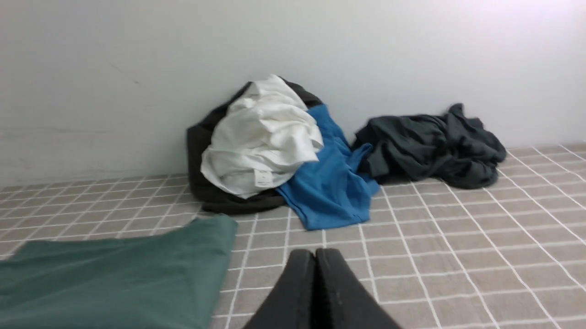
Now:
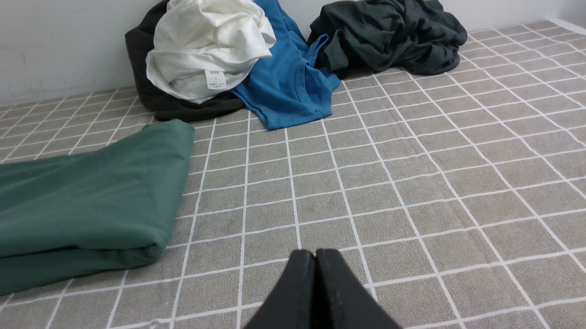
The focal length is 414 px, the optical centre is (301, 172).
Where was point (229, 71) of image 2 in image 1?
[276, 171]
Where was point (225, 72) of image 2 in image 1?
[272, 172]
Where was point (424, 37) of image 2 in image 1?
[464, 152]
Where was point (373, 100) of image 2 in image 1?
[412, 209]
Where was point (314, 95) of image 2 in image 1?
[354, 199]
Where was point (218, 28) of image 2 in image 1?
[272, 133]
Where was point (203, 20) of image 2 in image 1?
[260, 126]
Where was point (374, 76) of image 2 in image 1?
[413, 185]
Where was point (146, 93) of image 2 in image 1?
[197, 184]
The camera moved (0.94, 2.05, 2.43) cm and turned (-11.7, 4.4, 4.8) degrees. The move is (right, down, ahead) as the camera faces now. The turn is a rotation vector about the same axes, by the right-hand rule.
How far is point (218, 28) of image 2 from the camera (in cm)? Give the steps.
Match in image 1: (272, 133)
Lens distortion: small
Without the rotation = (272, 133) rotated by (11.7, -4.4, -4.8) degrees = (231, 48)
Disparity in y = 48 - 28 = 20 px
Pixels from centre = 48 - 172 = -124 px
Depth = (focal length * move down - pixels from centre * move ahead) / disparity = (414 * 2.05 - (-124) * 2.43) / 20 = (848.7 - (-301.32)) / 20 = 1150.02 / 20 = 57.5 cm
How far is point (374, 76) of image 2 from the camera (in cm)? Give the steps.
Match in image 1: (413, 185)
Lens distortion: small
Without the rotation = (413, 185) rotated by (11.7, -4.4, -4.8) degrees = (378, 92)
Disparity in y = 92 - 76 = 16 px
Pixels from centre = 92 - 172 = -80 px
Depth = (focal length * move down - pixels from centre * move ahead) / disparity = (414 * 2.05 - (-80) * 2.43) / 16 = (848.7 - (-194.4)) / 16 = 1043.1 / 16 = 65.2 cm
